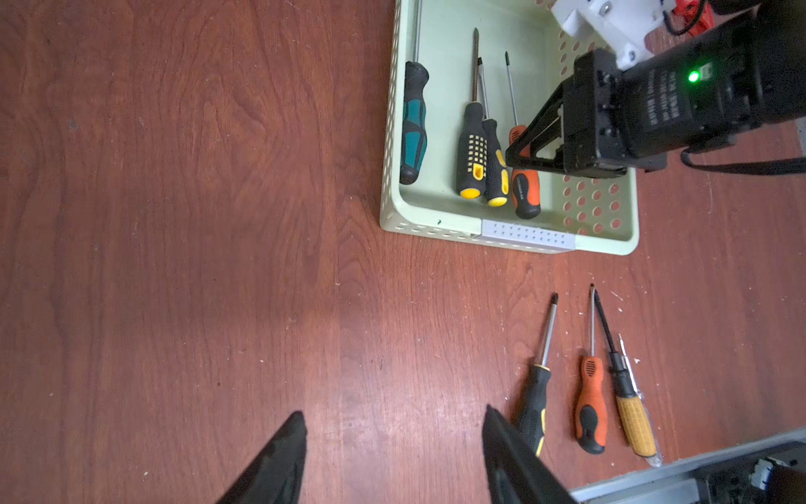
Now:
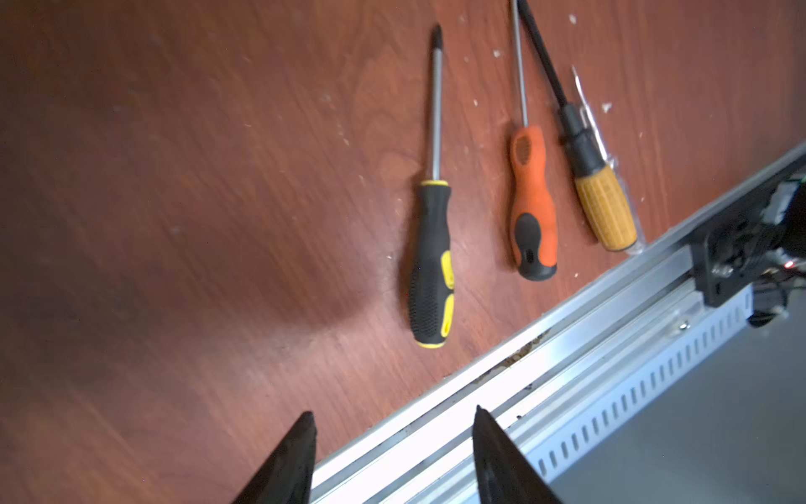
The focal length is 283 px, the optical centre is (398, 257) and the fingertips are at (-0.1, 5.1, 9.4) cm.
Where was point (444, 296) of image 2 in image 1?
[539, 436]
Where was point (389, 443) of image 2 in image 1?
out of view
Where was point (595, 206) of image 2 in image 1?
[629, 418]
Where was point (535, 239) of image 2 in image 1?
[593, 423]
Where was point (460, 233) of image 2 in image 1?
[547, 402]
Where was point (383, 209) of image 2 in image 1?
[510, 369]
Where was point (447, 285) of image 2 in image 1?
[542, 430]
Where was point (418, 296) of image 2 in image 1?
[524, 429]
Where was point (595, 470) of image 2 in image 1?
out of view
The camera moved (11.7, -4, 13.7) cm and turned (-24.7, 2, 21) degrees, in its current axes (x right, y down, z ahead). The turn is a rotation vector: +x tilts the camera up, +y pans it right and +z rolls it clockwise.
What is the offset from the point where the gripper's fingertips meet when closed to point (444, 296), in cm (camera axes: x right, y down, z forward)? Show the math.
Match in image 1: (539, 436)
Lens distortion: small
With the camera's turn undone = (539, 436) rotated by (24.7, -2, -21) degrees = (538, 246)
Shift in x = 538 − 444 = 94 px
Pixels from centre = 538 − 398 = 140 px
Depth = (focal length × move right − pixels from centre × move ahead) ÷ shift = (283 × 11.7 − 140 × 13.7) ÷ 94 = (3311.1 − 1918) ÷ 94 = 1393.1 ÷ 94 = 14.8 cm
Right of the camera = (x − centre x) × depth ÷ focal length = (444 − 398) × 14.8 ÷ 283 = 2.4 cm
Down from the camera = (y − centre y) × depth ÷ focal length = (296 − 257) × 14.8 ÷ 283 = 2.0 cm
From the fingertips = (right, down, depth) − fingertips = (2.4, 2.0, 14.8) − (-0.1, 5.1, 9.4) = (2.5, -3.1, 5.4) cm
Between the fingers? no
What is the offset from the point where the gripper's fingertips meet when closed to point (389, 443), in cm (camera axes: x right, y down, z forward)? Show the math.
Match in image 1: out of view, so can't triangulate
Depth ≈ 18.4 cm
Right of the camera ≈ -0.5 cm
Down from the camera ≈ 11.3 cm
From the fingertips = (right, down, depth) − fingertips = (-0.5, 11.3, 18.4) − (-0.1, 5.1, 9.4) = (-0.4, 6.2, 9.0) cm
Between the fingers? no
